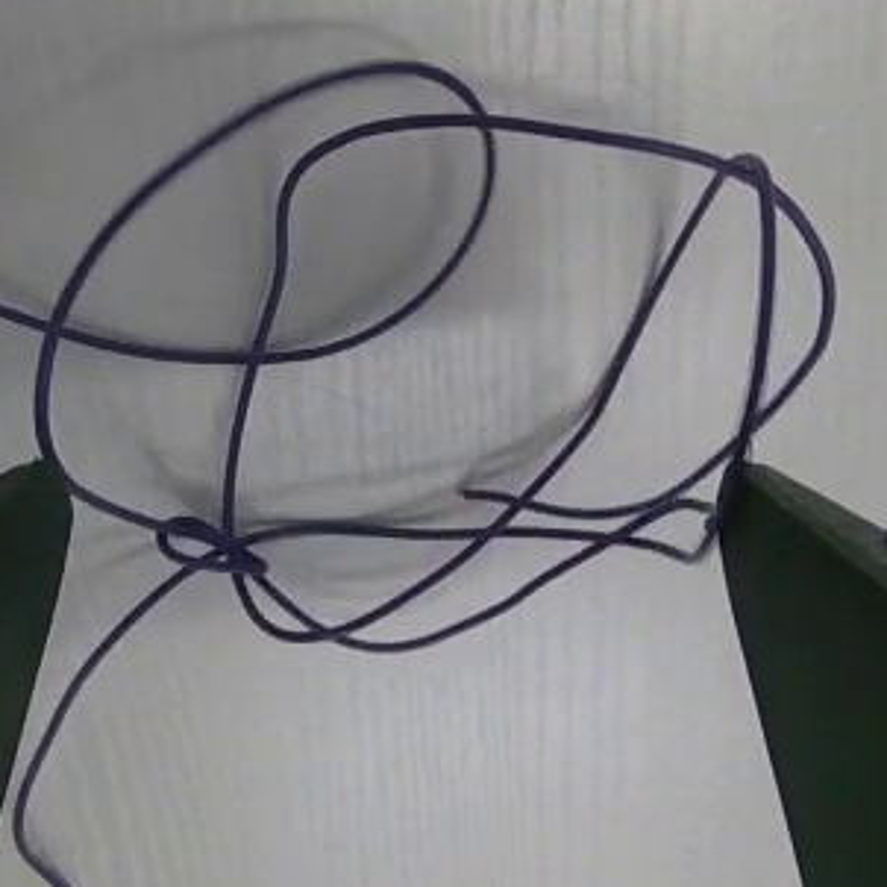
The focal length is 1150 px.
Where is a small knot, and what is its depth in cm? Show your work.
Position in the image: (221, 556)
Opposite edges: (162, 529), (260, 574)
Span in pixels = sqrt((260 - 162)^2 + (574 - 529)^2) = 108 px
Real span ≈ 2.0 cm
Distance = focal length * real span / span in pixels = 1150 * 2.0 / 108 = 21.3 cm
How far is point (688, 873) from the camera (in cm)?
25.5
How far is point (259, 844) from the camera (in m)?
0.24
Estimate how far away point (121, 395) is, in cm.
19.9
